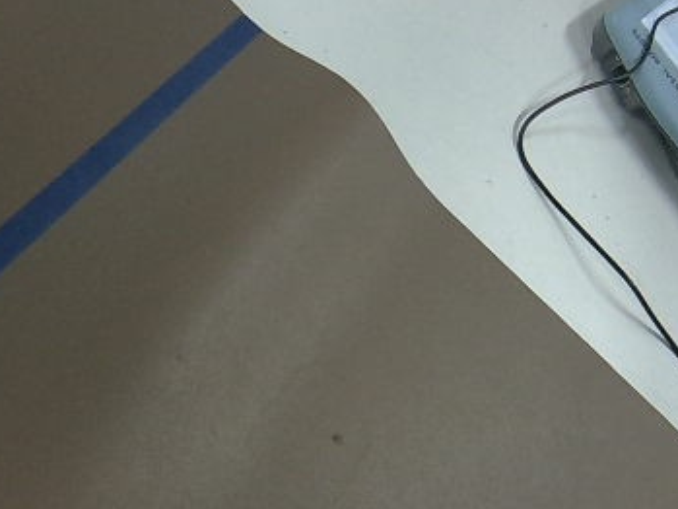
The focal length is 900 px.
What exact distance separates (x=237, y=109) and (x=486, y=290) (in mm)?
121

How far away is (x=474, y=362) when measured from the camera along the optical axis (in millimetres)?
345

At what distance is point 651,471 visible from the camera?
37.0cm

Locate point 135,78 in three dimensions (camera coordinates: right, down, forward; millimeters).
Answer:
(-71, -61, 316)

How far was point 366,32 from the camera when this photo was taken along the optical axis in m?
0.553

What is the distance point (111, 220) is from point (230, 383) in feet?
0.212

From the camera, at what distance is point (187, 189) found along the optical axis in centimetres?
30.9

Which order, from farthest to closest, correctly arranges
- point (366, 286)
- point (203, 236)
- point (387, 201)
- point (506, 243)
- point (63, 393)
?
point (506, 243) > point (387, 201) > point (366, 286) > point (203, 236) > point (63, 393)

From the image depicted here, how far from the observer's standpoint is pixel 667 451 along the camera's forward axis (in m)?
0.380

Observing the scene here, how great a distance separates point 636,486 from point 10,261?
254mm

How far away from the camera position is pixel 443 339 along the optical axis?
0.342m

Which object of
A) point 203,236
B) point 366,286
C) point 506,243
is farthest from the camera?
point 506,243

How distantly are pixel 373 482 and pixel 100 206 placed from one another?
5.04 inches

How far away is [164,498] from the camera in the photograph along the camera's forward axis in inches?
10.26

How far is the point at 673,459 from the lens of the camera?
1.246 ft

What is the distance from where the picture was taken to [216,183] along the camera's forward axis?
0.316 m

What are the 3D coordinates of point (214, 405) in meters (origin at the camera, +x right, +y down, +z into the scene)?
(-0.039, 0.047, 0.281)

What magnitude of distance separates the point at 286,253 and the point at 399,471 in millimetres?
85

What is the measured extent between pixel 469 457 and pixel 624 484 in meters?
0.078

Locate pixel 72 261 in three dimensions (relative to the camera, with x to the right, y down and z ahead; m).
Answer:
(-0.082, 0.002, 0.276)

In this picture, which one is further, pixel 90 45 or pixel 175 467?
pixel 90 45

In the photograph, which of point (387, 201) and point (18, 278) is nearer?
point (18, 278)
